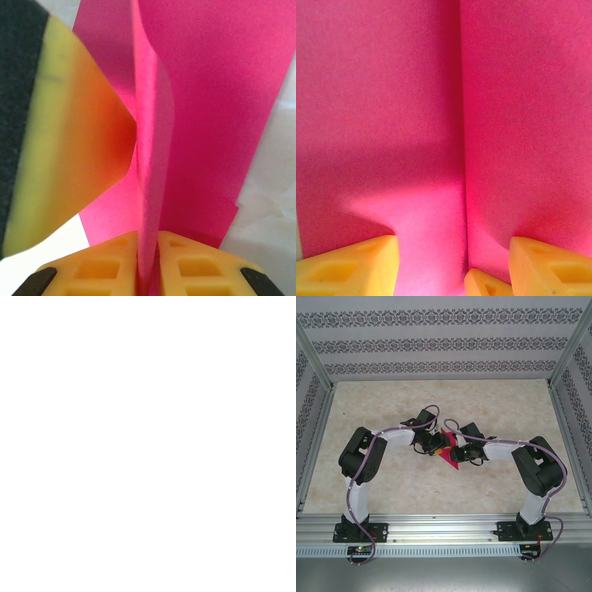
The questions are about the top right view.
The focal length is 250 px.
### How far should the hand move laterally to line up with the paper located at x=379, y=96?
left: 2.1 centimeters

